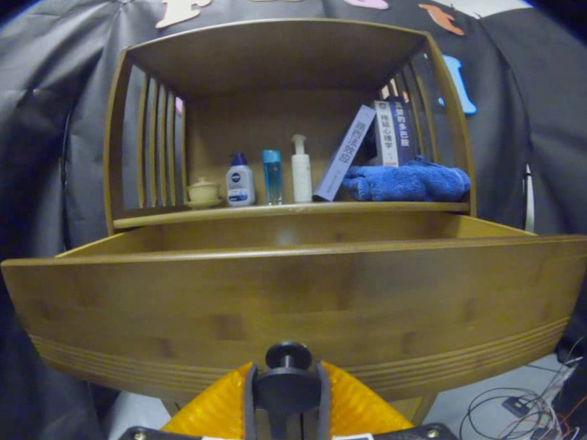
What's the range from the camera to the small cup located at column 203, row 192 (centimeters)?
60.1 centimeters
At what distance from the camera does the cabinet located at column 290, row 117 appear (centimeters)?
68.9 centimeters
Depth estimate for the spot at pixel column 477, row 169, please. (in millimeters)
756 millimeters
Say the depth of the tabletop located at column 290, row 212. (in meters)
0.352 meters
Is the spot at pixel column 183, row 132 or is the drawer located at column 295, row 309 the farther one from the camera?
the spot at pixel column 183, row 132
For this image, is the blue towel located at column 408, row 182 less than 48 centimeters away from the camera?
yes
